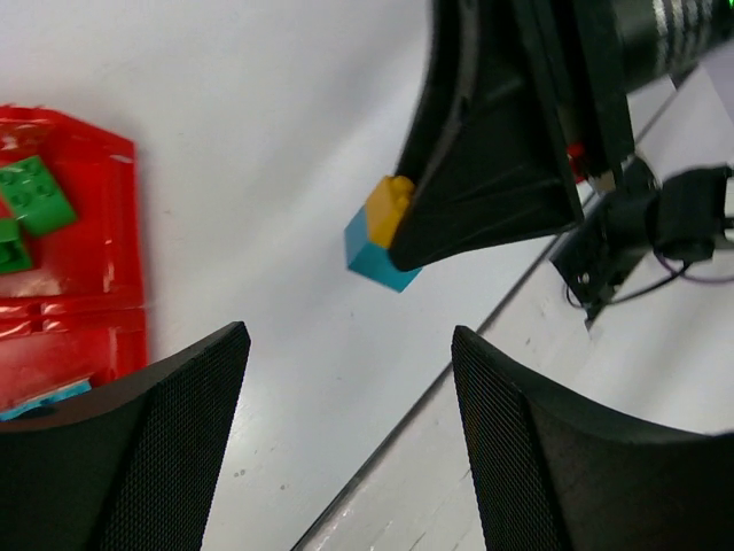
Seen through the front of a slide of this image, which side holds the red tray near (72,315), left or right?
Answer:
left
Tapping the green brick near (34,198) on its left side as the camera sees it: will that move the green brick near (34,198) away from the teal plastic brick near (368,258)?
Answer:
no
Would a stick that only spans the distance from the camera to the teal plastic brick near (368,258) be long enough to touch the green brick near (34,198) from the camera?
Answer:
no
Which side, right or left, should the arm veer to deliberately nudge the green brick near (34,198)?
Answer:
left
